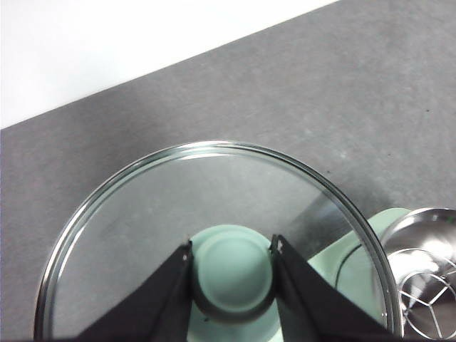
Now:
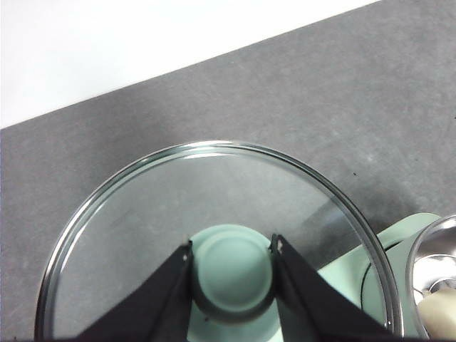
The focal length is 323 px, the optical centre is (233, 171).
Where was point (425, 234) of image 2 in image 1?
[393, 229]
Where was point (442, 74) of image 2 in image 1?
[412, 68]
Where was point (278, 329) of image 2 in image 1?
moved
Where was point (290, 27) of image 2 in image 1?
[260, 27]
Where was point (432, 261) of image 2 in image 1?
[404, 256]
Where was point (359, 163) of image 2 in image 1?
[332, 160]
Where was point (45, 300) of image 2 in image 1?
moved
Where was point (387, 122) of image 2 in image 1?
[359, 118]
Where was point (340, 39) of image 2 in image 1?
[310, 37]
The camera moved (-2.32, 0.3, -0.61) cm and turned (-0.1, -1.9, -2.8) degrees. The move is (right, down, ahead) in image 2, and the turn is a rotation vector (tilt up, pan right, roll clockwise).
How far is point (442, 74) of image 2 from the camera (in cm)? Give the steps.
Same point in image 1: (412, 68)
Lens distortion: small
Without the rotation = (412, 68) rotated by (0.1, 1.9, 2.8) degrees = (431, 75)
Shift in x = 431 − 442 = -11 px
Pixels from centre = 431 − 233 = 198 px
Depth = (focal length × move right − pixels from centre × move ahead) ÷ shift = (323 × (-2.32) − 198 × (-0.61)) ÷ (-11) = (-749.36 − (-120.78)) ÷ (-11) = -628.58 ÷ (-11) = 57.1 cm
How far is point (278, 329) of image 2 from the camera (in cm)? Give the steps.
Same point in image 1: it moved, so can't triangulate
Depth ≈ 11.7 cm
